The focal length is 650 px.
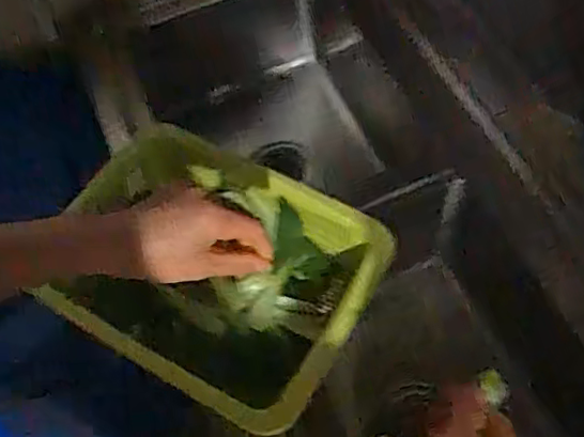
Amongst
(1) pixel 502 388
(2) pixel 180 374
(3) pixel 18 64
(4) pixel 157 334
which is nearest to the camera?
(1) pixel 502 388

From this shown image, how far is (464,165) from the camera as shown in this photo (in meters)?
0.860

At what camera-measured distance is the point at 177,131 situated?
731 millimetres

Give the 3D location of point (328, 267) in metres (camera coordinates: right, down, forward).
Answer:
(0.039, 0.052, 0.692)

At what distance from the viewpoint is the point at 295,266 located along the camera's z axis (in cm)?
68.6

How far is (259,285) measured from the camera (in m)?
0.653

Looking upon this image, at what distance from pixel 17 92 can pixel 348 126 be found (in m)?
0.631

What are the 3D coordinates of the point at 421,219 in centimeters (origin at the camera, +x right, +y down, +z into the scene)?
(17.3, 0.1, 87.0)

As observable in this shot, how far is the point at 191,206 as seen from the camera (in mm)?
474

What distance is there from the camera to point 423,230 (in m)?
0.891

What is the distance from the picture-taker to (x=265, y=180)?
69.6 cm

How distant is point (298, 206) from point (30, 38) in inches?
18.37

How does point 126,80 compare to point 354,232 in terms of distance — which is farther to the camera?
point 126,80

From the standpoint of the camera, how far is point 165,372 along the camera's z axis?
0.593 metres

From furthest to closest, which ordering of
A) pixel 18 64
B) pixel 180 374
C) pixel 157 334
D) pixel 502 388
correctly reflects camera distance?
pixel 18 64 → pixel 157 334 → pixel 180 374 → pixel 502 388

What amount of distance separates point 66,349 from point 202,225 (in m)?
0.239

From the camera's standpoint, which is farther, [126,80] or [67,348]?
[126,80]

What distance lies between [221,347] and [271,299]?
0.068m

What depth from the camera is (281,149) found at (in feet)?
3.478

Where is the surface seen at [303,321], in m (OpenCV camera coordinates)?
(0.011, 0.104, 0.664)

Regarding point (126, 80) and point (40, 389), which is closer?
point (40, 389)

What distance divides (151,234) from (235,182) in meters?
0.248
